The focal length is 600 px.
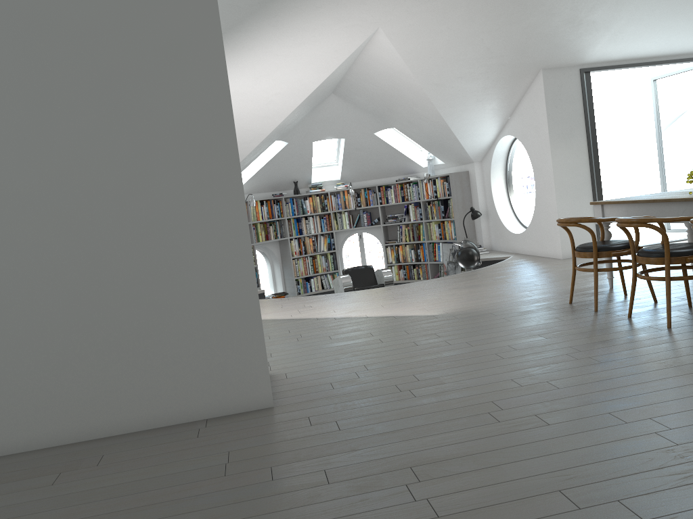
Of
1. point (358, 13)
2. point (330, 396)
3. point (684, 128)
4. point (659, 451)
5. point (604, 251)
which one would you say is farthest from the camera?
point (684, 128)

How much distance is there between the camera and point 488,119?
28.2 ft

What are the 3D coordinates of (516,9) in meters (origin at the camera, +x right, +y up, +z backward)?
(1.82, 2.50, -6.45)

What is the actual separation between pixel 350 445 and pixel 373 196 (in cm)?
904

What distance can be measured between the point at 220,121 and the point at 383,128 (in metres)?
7.20

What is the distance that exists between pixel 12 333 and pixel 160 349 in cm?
74

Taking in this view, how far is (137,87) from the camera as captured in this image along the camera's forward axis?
3.14 metres

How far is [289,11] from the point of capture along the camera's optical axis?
584 centimetres

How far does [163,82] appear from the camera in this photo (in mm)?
3160

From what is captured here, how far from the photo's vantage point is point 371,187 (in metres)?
11.8

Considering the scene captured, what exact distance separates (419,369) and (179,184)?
179 cm

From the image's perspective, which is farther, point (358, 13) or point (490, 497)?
point (358, 13)

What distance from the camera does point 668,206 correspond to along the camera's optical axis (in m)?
4.52

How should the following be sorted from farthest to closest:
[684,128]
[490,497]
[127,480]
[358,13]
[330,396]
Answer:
[684,128] → [358,13] → [330,396] → [127,480] → [490,497]

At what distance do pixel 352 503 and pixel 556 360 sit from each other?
6.02 feet

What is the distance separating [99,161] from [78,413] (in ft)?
4.35

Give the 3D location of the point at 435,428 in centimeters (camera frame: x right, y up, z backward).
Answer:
(40, -85, -272)

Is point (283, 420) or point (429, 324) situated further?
point (429, 324)

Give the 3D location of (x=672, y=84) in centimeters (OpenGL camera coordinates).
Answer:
(1914, 926, -3524)

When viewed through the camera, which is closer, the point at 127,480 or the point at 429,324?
the point at 127,480

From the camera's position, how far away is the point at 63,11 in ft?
10.1

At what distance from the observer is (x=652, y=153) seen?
10.5 metres

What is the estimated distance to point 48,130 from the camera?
3.07m
